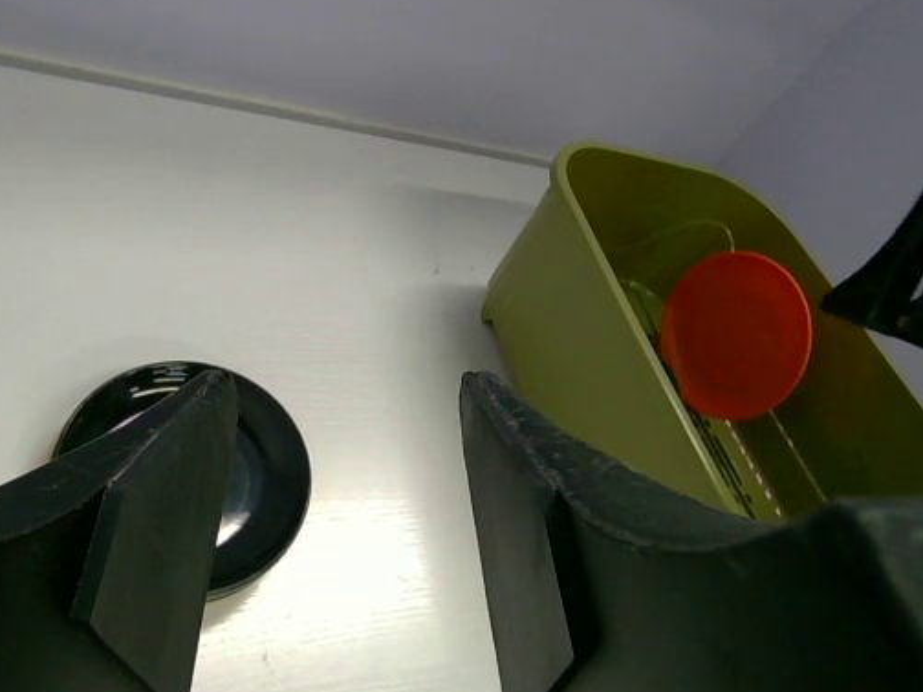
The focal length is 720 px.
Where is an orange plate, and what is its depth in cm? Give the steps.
Pixel: (737, 323)
Edges: (737, 251), (737, 418)
Size in pixels = 418 − 251 = 167 px
Physical size ≈ 14.5 cm
Depth = focal length × physical size / size in pixels = 720 × 14.5 / 167 = 62.5 cm
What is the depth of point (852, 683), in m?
0.035
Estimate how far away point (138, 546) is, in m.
0.090
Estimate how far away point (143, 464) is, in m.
0.094
